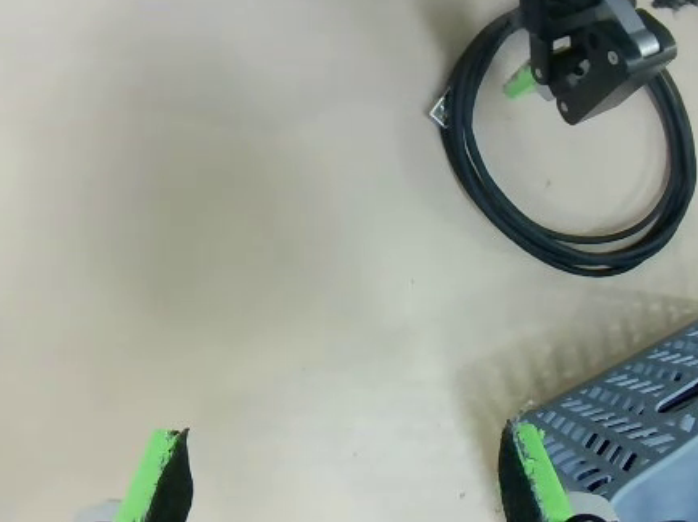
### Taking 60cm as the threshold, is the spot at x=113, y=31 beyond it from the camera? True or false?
false

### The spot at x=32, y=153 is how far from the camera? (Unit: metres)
around 0.279m

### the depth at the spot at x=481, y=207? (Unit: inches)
around 12.2in

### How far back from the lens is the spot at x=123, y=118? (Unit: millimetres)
around 286mm

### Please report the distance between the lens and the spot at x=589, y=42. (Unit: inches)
around 7.1in

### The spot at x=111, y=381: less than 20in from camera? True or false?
true

